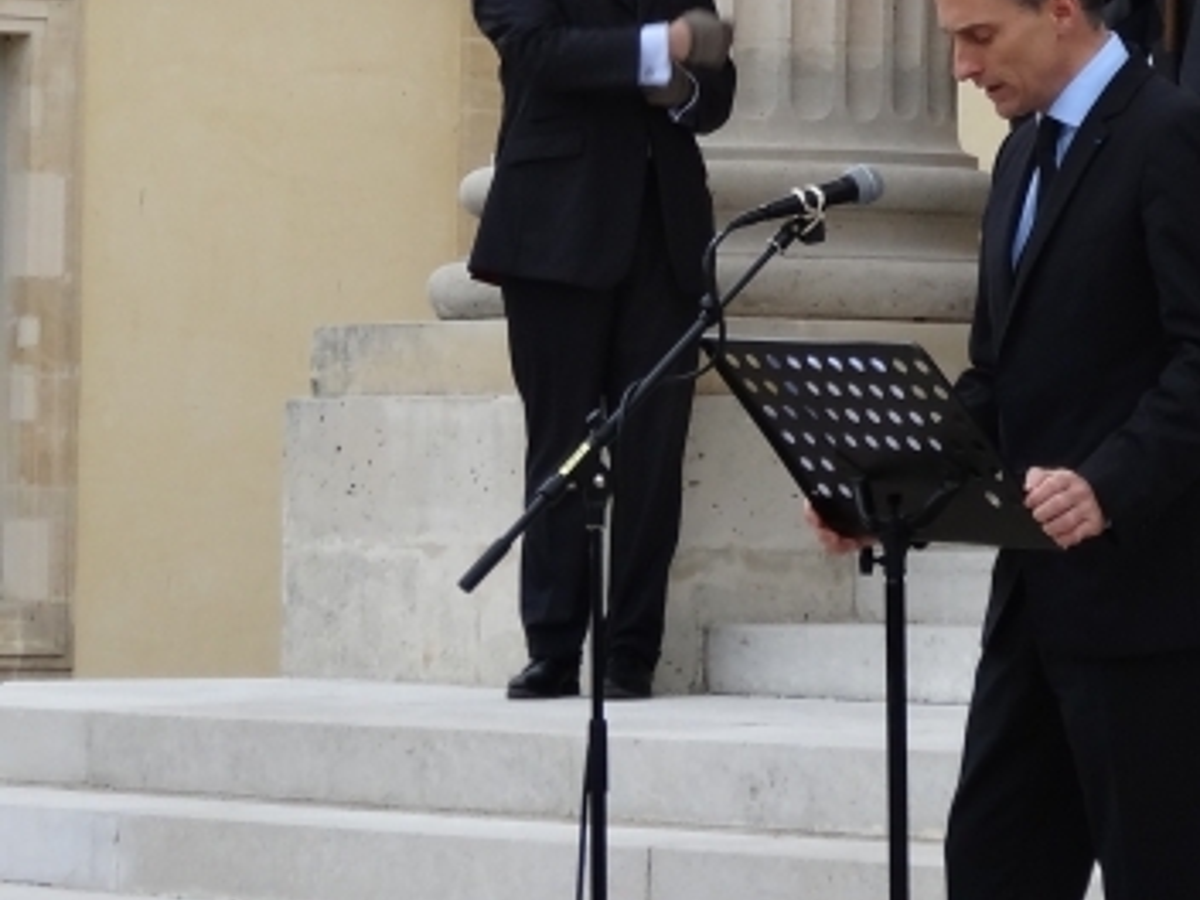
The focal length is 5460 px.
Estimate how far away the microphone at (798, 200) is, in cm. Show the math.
Edges: (736, 230), (865, 164)
True size across the line of sight: about 18.6 cm
Size in pixels = sqrt((865 - 736)^2 + (230 - 164)^2) = 145 px
Distance = focal length * true size / size in pixels = 5460 * 18.6 / 145 = 700.4 cm
